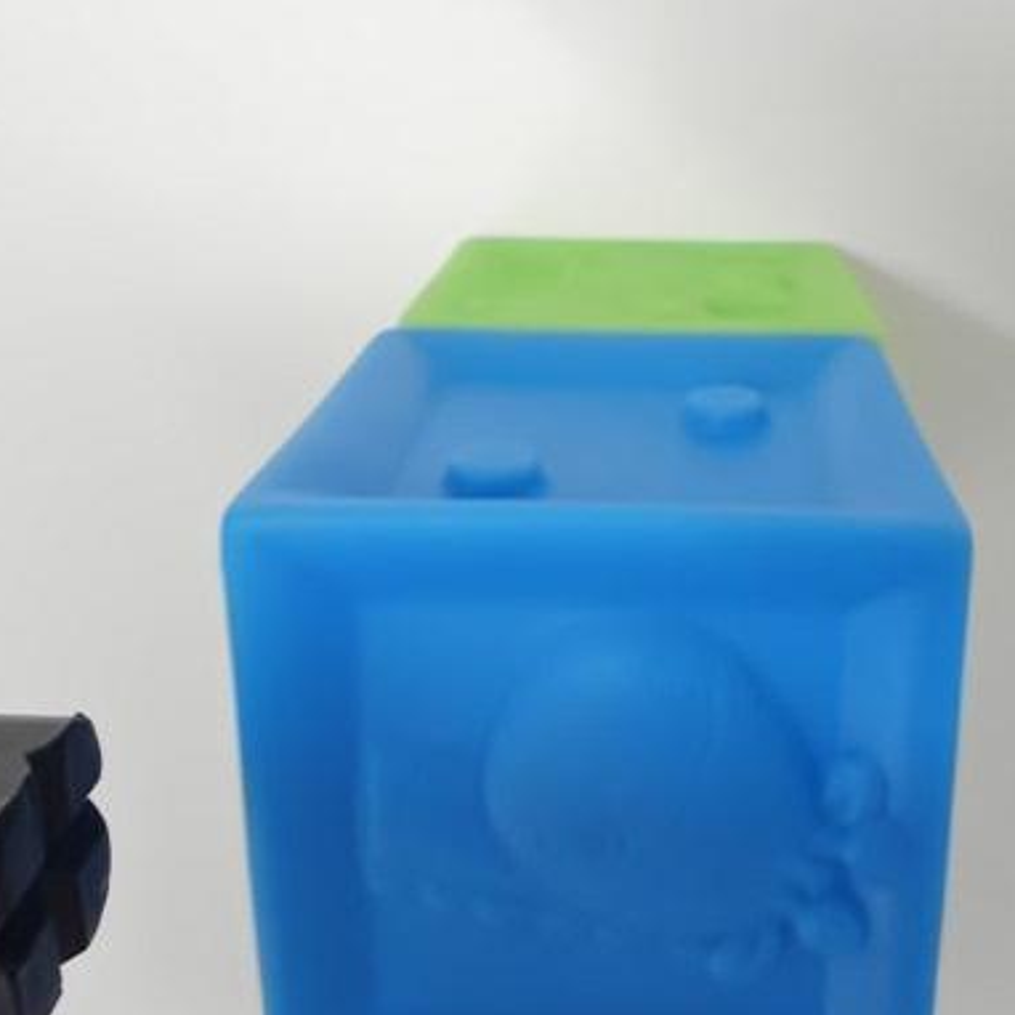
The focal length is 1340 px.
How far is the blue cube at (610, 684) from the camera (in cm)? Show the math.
True size ~ 5.3 cm
Edges: (237, 684), (957, 684)
Size in pixels = 957 - 237 = 720 px
Depth = focal length * true size / size in pixels = 1340 * 5.3 / 720 = 9.9 cm
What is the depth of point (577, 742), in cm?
10.3
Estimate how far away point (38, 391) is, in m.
0.201
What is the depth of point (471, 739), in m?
0.103
